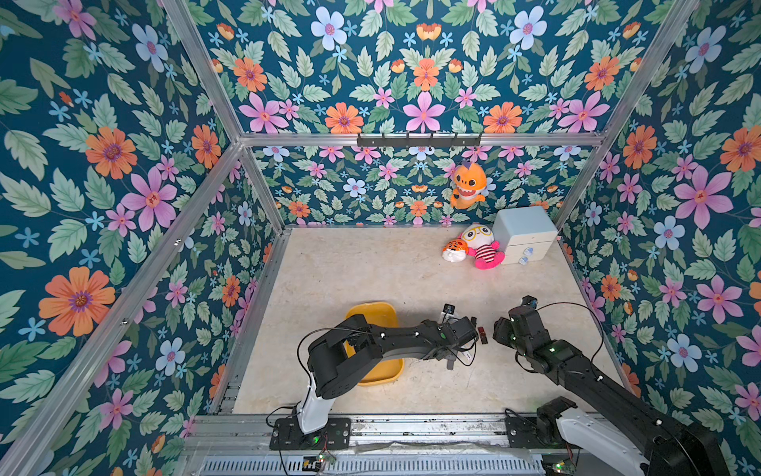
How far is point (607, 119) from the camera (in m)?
0.918
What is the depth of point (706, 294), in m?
0.664
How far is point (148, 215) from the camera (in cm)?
64.8
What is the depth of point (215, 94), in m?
0.824
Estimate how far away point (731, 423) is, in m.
0.610
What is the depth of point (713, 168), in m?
0.643
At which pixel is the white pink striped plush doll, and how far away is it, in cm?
(478, 239), 109.4 cm
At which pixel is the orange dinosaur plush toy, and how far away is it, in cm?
(470, 179), 98.2 cm
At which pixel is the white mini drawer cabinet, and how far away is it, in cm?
(523, 235), 100.8 cm
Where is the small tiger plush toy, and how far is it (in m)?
(456, 249), 1.076 m
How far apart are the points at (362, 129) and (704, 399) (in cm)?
113.9
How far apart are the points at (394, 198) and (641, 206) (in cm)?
79.6
